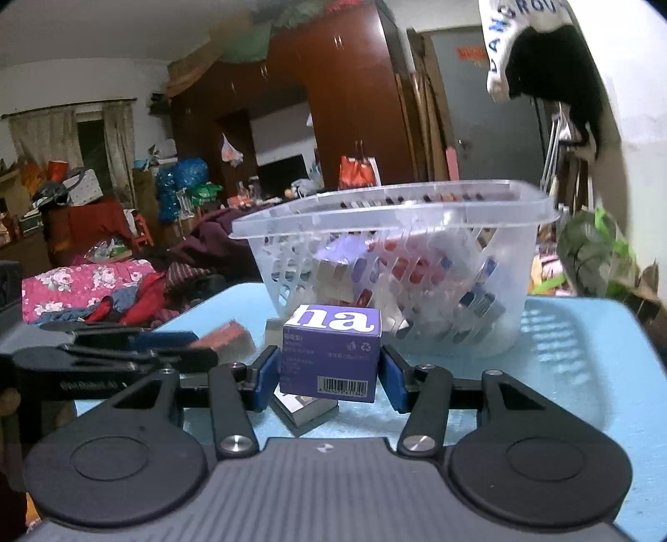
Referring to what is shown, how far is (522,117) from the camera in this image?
191.3 centimetres

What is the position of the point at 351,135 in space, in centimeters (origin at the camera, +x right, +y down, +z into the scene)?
(15.9, -115.4, 230.8)

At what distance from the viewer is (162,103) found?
315.5 centimetres

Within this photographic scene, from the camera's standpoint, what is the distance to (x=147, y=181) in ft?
10.117

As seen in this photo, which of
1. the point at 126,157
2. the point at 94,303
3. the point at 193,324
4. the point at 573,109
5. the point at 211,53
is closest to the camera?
the point at 193,324

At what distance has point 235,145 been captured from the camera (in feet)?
10.152

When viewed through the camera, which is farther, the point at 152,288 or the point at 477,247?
the point at 152,288

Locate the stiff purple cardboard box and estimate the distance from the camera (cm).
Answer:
[332, 355], 11.8 cm

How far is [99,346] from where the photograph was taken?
192 mm

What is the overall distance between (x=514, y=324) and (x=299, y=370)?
19.0 cm

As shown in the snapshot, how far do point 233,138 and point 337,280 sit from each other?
3.374 m

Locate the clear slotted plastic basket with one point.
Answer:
[396,259]

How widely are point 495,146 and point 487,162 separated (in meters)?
0.149

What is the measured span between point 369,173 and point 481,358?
2.257 metres

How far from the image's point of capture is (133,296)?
1.074 m

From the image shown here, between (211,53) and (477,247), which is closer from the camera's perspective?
(477,247)

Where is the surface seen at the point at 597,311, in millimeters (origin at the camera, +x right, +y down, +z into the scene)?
(286, 35, 242)

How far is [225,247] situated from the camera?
3.386 ft

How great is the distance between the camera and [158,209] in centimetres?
312.1
